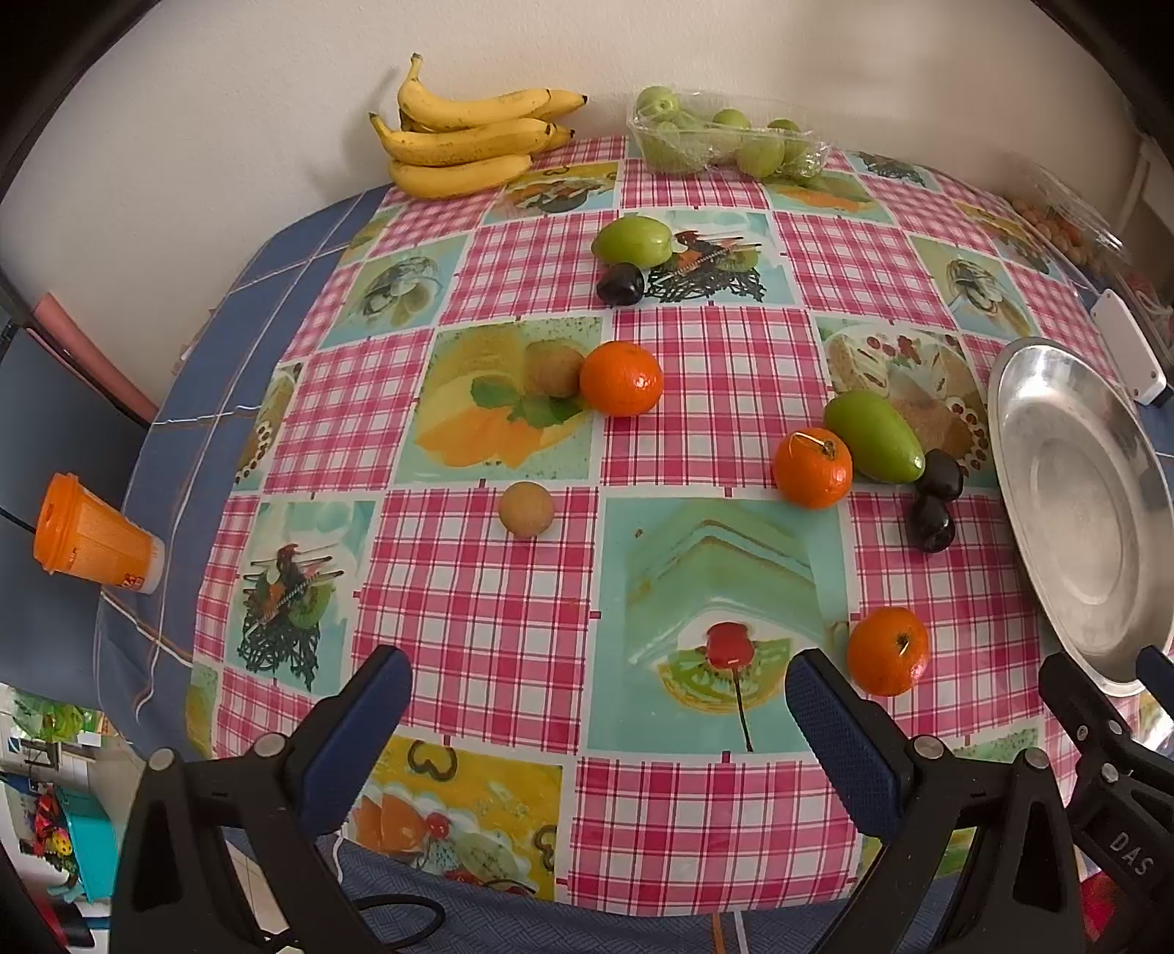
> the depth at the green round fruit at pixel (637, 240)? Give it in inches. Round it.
10 inches
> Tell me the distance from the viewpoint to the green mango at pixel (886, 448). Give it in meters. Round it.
0.17 meters
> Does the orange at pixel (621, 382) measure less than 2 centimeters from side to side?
no
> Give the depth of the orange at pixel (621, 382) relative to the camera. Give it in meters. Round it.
0.21 meters
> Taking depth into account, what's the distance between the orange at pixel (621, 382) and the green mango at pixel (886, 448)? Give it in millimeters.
129 millimeters
